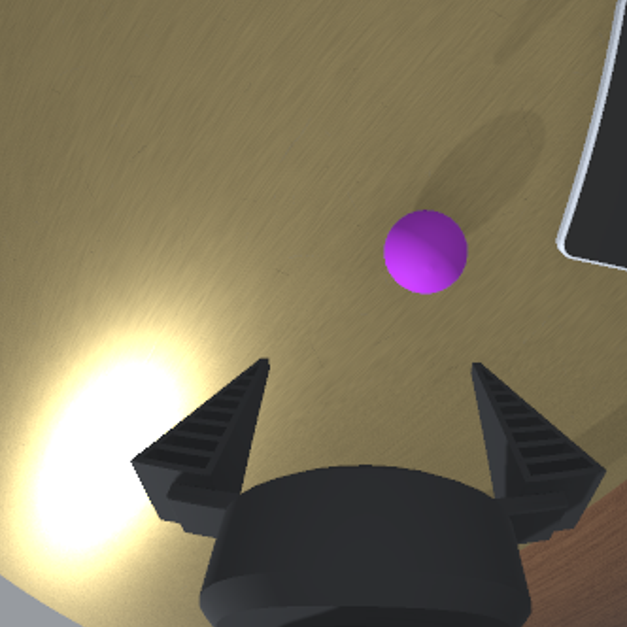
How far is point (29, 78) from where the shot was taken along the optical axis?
0.201 meters

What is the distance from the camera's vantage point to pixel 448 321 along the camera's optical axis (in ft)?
0.788

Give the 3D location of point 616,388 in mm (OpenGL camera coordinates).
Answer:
(207, -61, -252)

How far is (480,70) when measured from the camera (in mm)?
171

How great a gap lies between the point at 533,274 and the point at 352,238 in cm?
10.3

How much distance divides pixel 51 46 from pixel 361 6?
0.180 metres

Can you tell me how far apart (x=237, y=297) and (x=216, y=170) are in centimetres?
7.3

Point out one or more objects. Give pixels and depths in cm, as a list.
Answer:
- ball (425, 252): 18.1 cm

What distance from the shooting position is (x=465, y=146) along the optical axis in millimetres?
191

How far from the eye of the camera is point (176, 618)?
57.9cm

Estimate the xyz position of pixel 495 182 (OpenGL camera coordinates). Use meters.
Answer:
(0.091, 0.064, -0.197)

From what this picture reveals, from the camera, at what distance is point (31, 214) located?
24.6 cm

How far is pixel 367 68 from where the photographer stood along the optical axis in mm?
179

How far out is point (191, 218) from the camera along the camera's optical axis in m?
0.230
